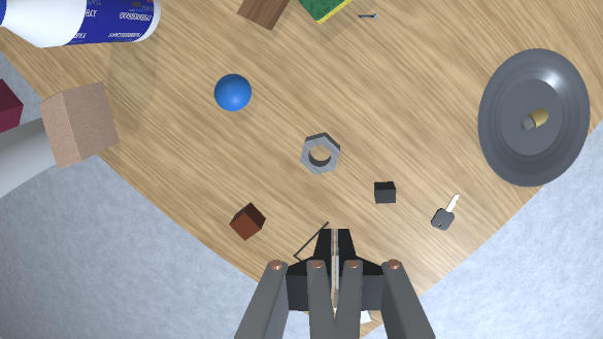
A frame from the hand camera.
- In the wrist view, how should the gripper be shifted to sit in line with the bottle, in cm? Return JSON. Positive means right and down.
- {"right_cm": -20.8, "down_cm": -14.1}
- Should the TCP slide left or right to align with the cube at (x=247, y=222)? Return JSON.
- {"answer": "left"}
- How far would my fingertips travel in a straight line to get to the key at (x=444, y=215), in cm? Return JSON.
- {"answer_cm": 27.1}
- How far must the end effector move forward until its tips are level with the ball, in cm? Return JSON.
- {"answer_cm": 17.9}
